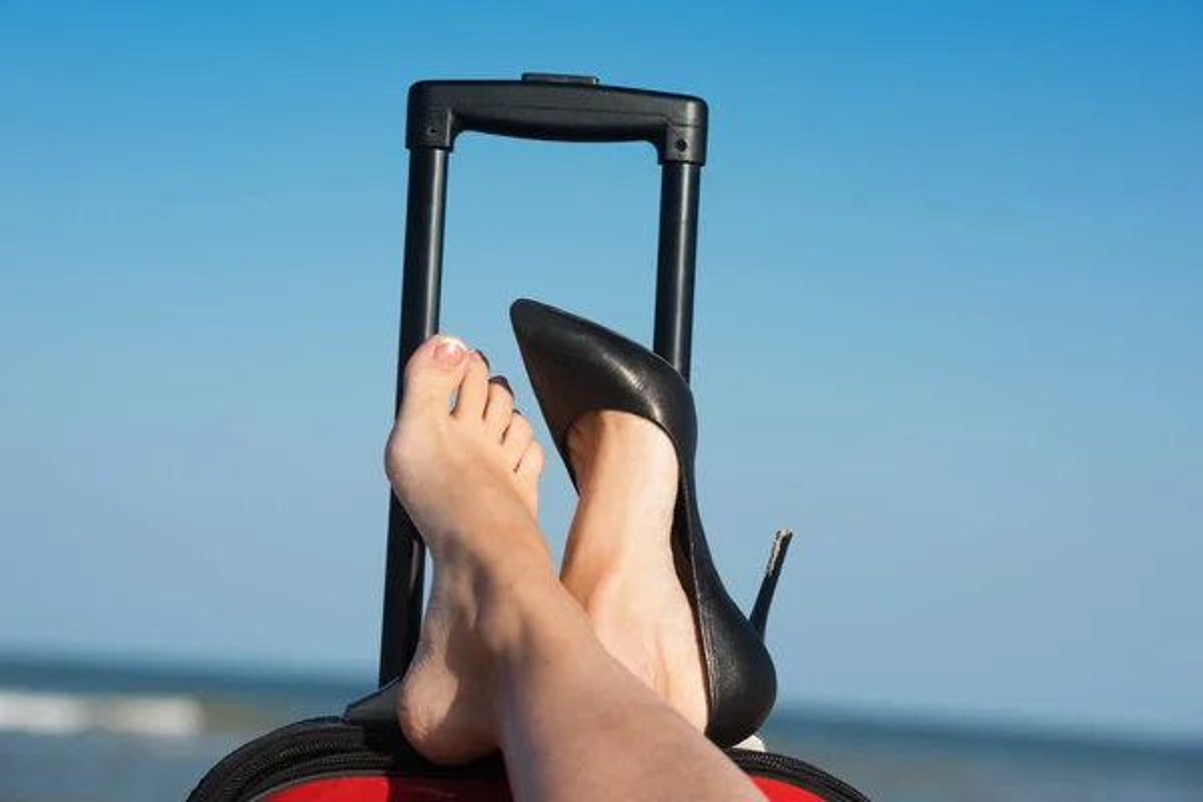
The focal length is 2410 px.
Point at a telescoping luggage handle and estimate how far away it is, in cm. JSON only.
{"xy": [428, 237], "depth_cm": 129.3}
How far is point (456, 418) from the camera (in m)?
1.316
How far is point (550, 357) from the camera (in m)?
1.283
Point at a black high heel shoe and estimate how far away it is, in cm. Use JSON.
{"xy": [666, 404], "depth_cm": 126.2}
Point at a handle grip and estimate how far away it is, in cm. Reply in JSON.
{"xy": [558, 113], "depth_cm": 128.3}
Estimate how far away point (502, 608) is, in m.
1.100
